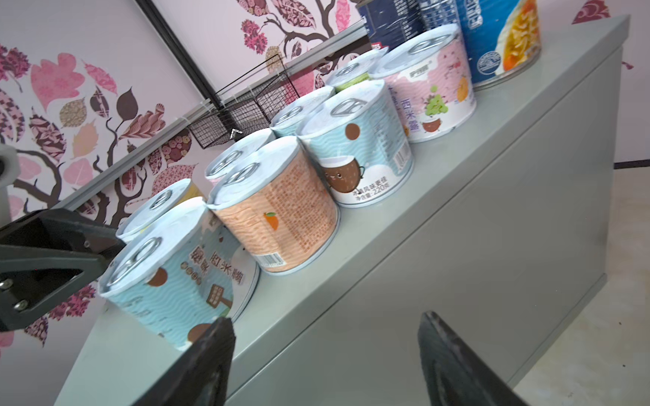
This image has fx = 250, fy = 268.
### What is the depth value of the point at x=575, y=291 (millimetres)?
About 340mm

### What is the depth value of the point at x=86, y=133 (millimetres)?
About 643mm

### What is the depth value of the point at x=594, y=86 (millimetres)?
About 206mm

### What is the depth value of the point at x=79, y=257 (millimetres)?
About 215mm

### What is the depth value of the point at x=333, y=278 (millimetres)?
About 156mm

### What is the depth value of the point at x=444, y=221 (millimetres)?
About 182mm

